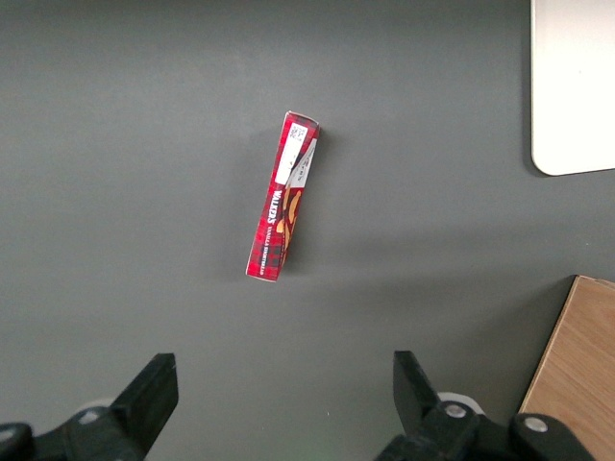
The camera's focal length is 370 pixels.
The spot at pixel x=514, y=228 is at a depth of 55.4 cm.
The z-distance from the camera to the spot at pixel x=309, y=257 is 57.7 cm.
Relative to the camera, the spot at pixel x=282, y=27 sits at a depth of 50.9 cm.
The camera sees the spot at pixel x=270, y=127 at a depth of 53.8 cm.
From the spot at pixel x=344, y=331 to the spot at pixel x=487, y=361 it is 23.8 cm.
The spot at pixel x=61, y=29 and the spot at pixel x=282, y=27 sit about 31.0 cm from each other.
